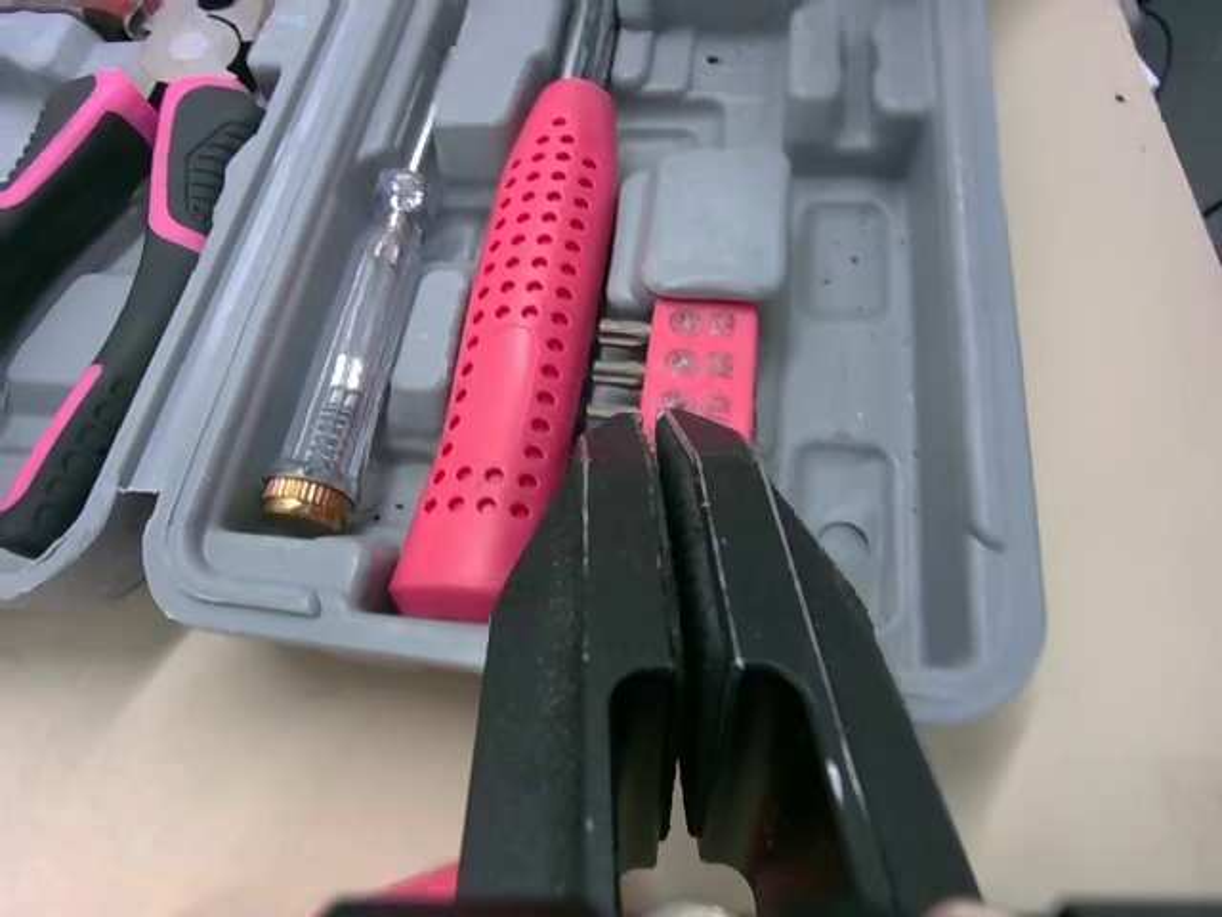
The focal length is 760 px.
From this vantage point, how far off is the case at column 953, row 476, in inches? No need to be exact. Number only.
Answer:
4
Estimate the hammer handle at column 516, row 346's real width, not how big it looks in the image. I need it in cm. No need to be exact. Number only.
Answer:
2
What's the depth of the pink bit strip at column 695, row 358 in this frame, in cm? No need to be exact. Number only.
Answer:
11
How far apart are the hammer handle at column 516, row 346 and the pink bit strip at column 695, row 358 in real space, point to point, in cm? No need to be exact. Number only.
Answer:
3
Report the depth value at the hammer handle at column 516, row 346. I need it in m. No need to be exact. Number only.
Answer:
0.12
